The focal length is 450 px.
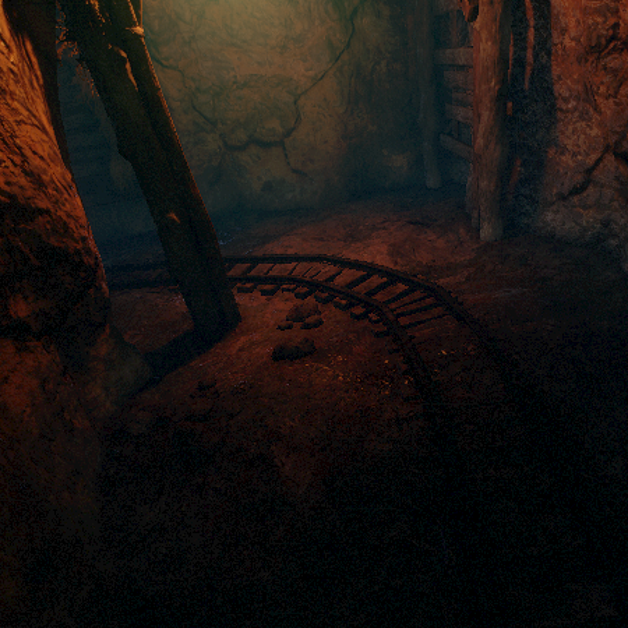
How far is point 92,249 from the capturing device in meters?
4.23

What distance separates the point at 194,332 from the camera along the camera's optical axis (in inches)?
226

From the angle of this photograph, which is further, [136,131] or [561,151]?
[561,151]

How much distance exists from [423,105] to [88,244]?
23.8ft

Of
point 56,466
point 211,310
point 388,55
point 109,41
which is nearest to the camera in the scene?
point 56,466

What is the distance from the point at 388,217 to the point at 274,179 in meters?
2.97

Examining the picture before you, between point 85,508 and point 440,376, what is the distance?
9.68 ft

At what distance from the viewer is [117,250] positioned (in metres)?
9.67

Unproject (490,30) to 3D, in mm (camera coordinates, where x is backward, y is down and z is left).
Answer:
(-5460, -3282, -2096)

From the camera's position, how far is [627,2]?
387cm

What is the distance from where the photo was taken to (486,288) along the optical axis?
549cm

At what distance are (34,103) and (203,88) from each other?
6047 mm

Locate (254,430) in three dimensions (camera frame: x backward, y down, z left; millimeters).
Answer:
(-3815, 1015, 495)

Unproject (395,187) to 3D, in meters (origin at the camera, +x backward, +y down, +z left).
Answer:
(-10.08, -2.72, -1.85)

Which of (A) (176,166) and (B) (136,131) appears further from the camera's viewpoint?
(A) (176,166)

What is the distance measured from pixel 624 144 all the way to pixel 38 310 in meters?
5.47

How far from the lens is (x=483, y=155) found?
20.1 feet

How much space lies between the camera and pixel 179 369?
524 centimetres

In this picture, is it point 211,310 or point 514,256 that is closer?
point 211,310

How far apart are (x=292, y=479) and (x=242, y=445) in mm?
582

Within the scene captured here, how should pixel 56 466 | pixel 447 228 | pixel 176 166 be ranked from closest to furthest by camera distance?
pixel 56 466
pixel 176 166
pixel 447 228

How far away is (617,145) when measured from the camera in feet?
14.6

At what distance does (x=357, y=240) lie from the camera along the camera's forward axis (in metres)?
7.45
